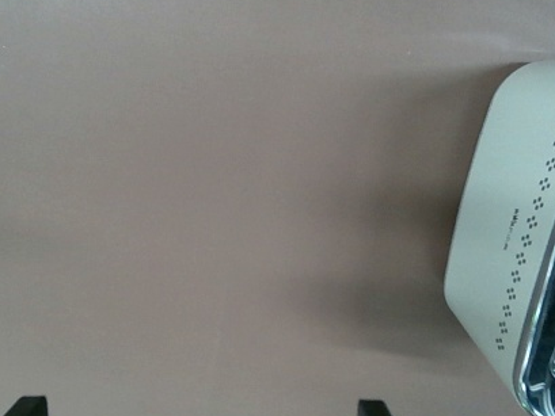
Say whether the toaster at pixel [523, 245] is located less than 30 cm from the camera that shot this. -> no
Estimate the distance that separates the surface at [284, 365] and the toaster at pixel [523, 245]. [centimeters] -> 27.9 cm
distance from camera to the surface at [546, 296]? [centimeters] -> 34.3 cm
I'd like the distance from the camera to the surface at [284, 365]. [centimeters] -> 55.0 cm
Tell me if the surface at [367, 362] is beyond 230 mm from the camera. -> yes
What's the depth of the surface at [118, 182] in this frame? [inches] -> 19.5 in
